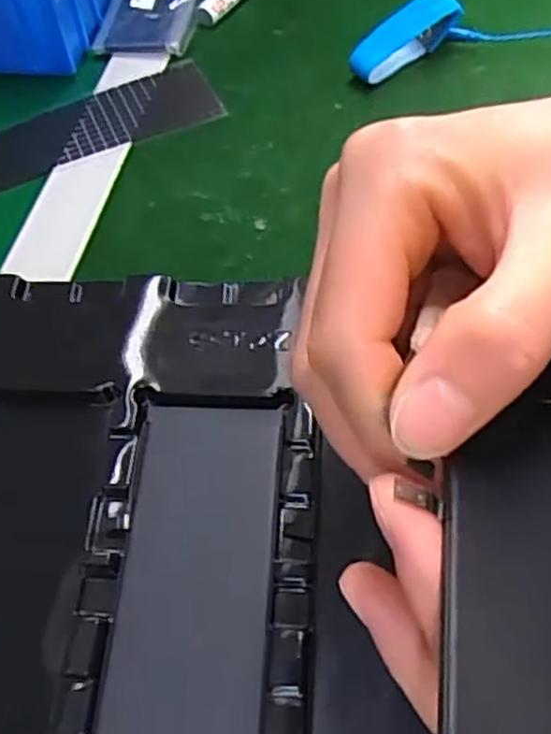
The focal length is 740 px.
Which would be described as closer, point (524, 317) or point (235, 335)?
point (524, 317)

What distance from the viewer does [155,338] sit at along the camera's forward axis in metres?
0.272

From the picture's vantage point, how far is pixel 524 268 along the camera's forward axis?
0.479 ft

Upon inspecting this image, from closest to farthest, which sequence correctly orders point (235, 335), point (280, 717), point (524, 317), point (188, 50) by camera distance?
point (524, 317)
point (280, 717)
point (235, 335)
point (188, 50)

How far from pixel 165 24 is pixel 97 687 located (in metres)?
0.413

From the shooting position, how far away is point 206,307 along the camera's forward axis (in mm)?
279

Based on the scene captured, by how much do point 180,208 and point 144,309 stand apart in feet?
0.464

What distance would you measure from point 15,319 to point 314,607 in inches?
6.05

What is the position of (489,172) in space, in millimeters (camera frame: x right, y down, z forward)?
(46, -42, 157)

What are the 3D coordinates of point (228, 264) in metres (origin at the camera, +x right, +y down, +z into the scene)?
(-0.024, -0.053, 0.379)

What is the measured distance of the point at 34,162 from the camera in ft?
1.508

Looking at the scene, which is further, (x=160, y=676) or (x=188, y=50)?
(x=188, y=50)

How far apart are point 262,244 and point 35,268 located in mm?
127

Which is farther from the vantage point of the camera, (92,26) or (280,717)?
(92,26)

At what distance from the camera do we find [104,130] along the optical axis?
0.440 meters

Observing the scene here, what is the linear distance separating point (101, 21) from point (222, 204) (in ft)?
0.630

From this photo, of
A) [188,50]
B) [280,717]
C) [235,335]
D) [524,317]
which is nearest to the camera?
[524,317]

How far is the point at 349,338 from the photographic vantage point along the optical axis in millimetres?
154

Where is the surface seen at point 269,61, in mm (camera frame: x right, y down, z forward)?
(-4, -199, 470)

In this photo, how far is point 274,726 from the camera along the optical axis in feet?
0.707

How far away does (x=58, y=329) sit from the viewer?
11.09 inches

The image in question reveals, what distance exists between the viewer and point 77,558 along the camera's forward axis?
0.794 ft

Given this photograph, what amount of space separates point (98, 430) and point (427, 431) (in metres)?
0.156
